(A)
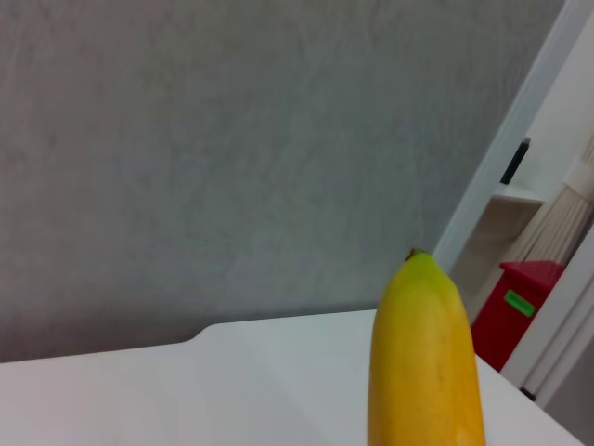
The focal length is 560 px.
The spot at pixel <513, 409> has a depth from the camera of 27 inches.
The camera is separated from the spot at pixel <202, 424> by 19 inches.
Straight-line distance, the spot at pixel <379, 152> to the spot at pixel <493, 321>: 46 inches.
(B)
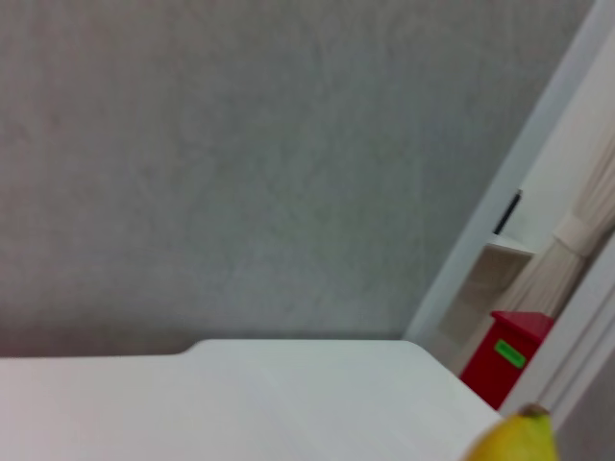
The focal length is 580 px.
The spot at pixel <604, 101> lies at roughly 62 inches from the camera.
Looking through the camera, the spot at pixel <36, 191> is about 17 inches away.
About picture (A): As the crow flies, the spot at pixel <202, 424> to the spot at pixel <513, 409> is 16 inches.
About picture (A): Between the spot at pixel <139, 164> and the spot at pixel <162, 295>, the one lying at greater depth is the spot at pixel <162, 295>.
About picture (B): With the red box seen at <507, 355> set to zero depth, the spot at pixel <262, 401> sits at -37 inches.
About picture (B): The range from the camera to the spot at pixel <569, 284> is 65 inches.
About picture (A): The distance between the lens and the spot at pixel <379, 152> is 25 inches.
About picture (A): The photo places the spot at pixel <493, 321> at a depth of 64 inches.
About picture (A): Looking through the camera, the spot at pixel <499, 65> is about 26 inches away.
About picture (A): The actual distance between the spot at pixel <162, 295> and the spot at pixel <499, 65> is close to 18 inches.
